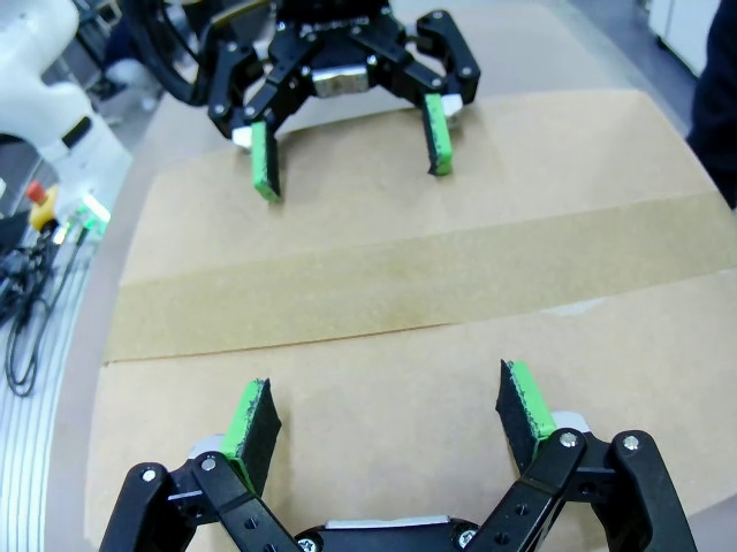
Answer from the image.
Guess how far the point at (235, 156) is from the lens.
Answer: 25.2 cm.
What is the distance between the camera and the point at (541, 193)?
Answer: 19.1 cm.
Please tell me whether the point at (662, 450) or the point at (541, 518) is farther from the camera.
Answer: The point at (662, 450).
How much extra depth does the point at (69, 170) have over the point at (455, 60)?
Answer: 29.2 cm.
